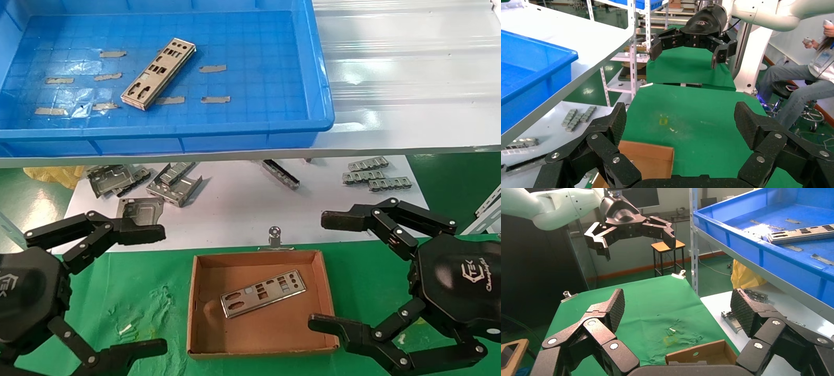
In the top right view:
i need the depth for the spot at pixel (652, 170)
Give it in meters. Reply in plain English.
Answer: Estimated at 0.494 m.
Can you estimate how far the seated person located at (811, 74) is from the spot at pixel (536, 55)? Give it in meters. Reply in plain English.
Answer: Close to 2.249 m.
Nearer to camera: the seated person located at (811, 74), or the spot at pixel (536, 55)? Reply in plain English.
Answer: The spot at pixel (536, 55) is closest.
